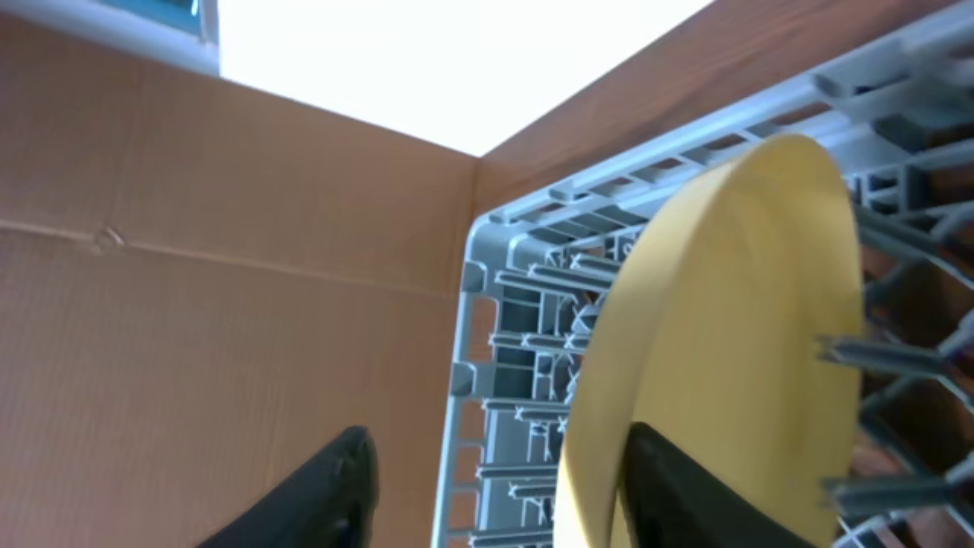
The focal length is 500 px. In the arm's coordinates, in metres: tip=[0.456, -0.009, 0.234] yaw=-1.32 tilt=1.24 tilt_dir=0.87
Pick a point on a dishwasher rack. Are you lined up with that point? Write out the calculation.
Dishwasher rack: pixel (880, 104)
Spot straight below the gripper: (963, 477)
Gap right in the picture ≈ 0.036 m, ignoring height (the point only appears left of the landing spot because of the viewpoint)
Gap up in the picture ≈ 0.140 m
Picture right, in the arm's axes = (cos(yaw), sin(yaw)) = (cos(-1.32), sin(-1.32)) = (0.248, -0.969)
Picture up, in the arm's axes = (-sin(yaw), cos(yaw)) = (0.969, 0.248)
Move = gap right * picture right + gap up * picture up = 0.036 * (0.248, -0.969) + 0.140 * (0.969, 0.248) = (0.145, 0.000) m
New position = tip + move = (0.456, -0.009) + (0.145, 0.000) = (0.601, -0.009) m
Distance to move = sqrt(0.145^2 + 0.000^2) = 0.145 m
Lined up (within 0.02 m)? 0.145 >= 0.02, so no
